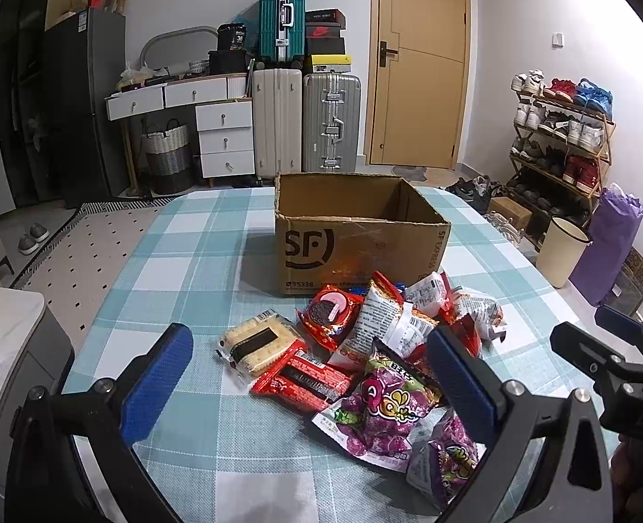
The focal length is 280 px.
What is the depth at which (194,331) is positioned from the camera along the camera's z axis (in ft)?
0.982

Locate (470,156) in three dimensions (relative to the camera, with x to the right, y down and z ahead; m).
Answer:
(1.504, -1.019, 2.395)

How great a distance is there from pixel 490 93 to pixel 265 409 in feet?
9.275

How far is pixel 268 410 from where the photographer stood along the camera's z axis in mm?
231

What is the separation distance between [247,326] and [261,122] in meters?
1.590

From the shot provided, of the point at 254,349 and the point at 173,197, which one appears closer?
the point at 254,349

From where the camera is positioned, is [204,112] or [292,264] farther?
[204,112]

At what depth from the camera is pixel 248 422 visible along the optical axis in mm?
218

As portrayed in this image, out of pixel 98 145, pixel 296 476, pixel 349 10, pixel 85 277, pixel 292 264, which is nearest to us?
pixel 296 476

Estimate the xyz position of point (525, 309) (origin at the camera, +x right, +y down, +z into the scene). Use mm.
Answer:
(306, 75, 338)

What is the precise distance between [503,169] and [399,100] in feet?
3.551

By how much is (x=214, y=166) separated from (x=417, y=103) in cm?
180.4

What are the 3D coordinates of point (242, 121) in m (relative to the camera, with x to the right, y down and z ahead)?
(-0.480, -0.857, 1.531)

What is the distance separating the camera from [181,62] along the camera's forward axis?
147.6 centimetres

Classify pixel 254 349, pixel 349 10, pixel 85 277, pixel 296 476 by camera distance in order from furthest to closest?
1. pixel 349 10
2. pixel 85 277
3. pixel 254 349
4. pixel 296 476

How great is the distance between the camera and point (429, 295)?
312 mm

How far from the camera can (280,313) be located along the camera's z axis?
334 millimetres

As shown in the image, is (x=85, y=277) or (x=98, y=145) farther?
(x=98, y=145)

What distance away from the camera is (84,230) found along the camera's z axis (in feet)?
4.257

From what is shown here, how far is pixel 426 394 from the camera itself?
8.12 inches

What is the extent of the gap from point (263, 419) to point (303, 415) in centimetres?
3.6

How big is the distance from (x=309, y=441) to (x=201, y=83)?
1803mm

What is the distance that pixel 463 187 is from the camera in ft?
5.954
